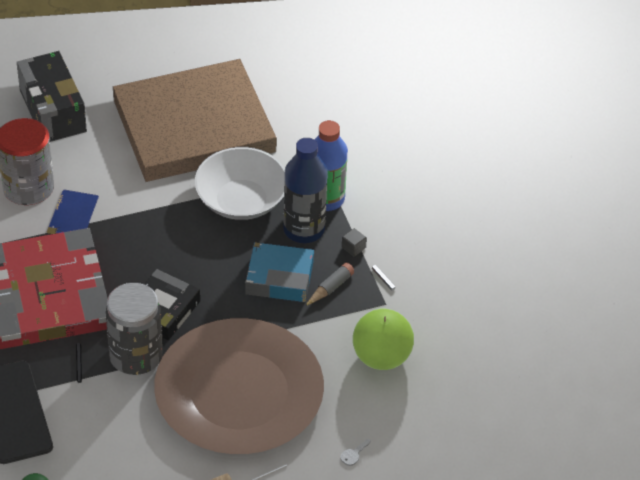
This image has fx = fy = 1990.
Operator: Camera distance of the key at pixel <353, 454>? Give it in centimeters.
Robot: 258
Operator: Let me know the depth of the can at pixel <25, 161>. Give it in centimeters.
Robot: 278
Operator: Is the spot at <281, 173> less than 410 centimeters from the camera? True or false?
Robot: true
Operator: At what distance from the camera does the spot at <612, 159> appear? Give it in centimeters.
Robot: 294
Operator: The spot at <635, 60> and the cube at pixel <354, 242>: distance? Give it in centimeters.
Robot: 60
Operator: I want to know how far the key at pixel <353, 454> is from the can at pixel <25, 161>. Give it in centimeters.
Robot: 63
